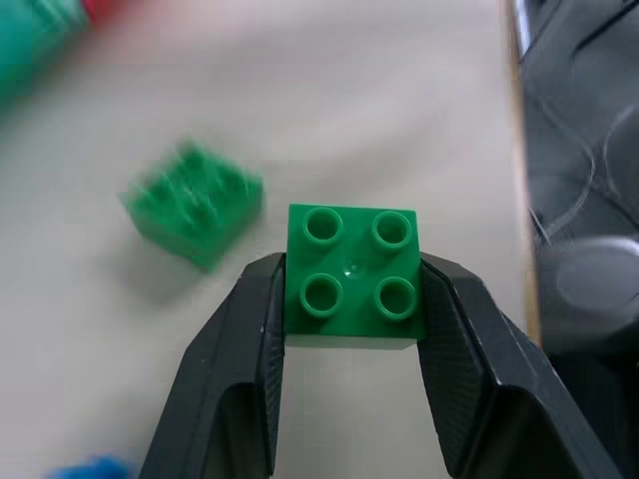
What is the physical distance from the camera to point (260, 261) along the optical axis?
91 mm

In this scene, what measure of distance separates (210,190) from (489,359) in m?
0.104

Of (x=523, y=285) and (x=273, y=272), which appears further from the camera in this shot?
(x=523, y=285)

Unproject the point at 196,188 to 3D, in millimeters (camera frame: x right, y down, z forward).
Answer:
(-42, -18, 136)

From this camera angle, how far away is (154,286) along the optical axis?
13.4 centimetres

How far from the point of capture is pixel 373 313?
8.7 cm

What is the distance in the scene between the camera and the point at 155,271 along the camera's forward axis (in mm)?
137

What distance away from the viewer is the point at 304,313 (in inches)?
3.41

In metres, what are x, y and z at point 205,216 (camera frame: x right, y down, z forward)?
(-0.037, -0.008, 0.128)

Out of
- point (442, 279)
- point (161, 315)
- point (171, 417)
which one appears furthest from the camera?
point (161, 315)

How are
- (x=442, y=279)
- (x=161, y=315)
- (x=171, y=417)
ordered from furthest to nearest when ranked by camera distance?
(x=161, y=315)
(x=442, y=279)
(x=171, y=417)

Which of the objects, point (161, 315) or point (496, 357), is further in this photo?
point (161, 315)

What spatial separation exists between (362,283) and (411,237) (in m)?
0.017

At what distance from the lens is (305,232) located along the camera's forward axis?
0.304 feet

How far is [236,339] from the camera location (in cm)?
6.7

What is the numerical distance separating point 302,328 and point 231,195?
0.218ft

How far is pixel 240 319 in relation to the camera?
0.230 ft

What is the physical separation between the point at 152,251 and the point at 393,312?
93 millimetres

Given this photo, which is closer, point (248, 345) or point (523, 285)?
point (248, 345)

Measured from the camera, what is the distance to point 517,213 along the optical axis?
15.8 centimetres

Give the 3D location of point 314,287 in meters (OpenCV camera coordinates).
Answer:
(-0.001, 0.010, 0.089)

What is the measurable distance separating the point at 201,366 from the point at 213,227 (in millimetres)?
70

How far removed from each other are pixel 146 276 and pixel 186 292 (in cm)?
1.5
